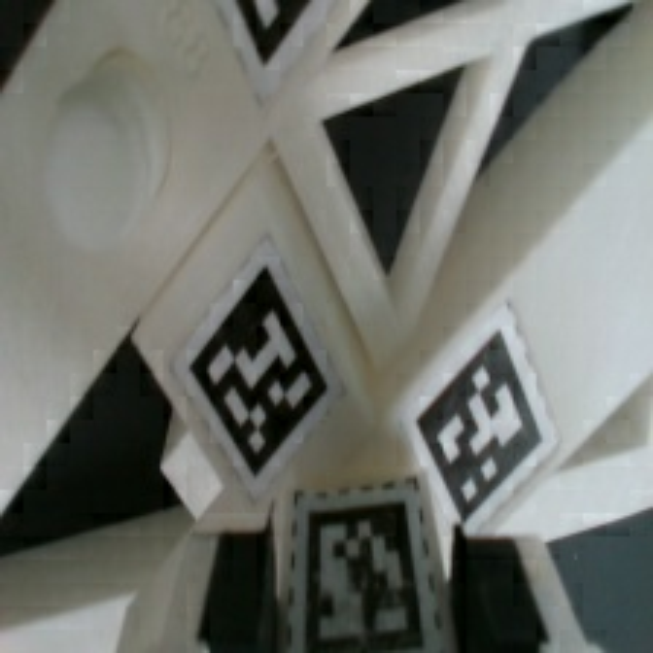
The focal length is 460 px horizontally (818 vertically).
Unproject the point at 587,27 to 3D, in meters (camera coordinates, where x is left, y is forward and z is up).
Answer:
(-0.098, 0.177, 0.063)

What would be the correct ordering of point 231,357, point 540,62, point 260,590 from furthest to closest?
point 540,62 > point 231,357 > point 260,590

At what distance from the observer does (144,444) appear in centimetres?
21.3

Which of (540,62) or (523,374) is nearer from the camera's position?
(523,374)

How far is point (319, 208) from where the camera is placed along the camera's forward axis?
9.1cm

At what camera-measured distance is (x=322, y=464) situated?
9.7 centimetres

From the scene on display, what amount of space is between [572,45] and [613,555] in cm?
15.7

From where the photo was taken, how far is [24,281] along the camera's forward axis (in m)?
0.084

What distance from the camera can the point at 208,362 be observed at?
0.297 ft

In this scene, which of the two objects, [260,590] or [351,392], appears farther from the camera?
[351,392]

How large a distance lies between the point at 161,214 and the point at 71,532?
18.2 centimetres

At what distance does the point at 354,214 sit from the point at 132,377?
0.481 ft

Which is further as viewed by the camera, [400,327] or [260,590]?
[400,327]

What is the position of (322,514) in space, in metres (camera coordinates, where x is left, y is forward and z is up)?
(0.002, 0.083, -0.020)

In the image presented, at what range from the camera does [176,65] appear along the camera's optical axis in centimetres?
7.6

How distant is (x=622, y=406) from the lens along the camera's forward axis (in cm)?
20.6

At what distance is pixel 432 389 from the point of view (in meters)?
0.093

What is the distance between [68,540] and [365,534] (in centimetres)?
19.9

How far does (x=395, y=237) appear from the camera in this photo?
0.637 ft

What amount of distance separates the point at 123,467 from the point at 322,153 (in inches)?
6.60

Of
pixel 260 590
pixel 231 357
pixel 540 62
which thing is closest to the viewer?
pixel 260 590

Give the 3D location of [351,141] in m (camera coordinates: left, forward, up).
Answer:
(-0.008, 0.183, 0.040)
